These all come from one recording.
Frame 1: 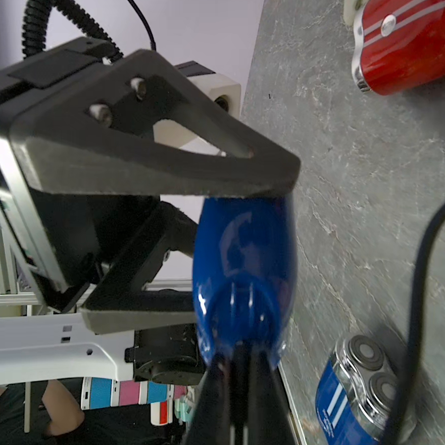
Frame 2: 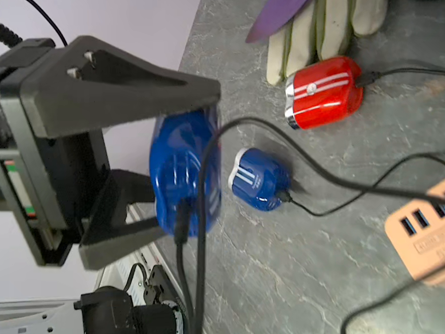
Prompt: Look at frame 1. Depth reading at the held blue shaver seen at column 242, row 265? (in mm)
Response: 93 mm

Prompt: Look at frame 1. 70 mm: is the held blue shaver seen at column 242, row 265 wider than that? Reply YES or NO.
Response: NO

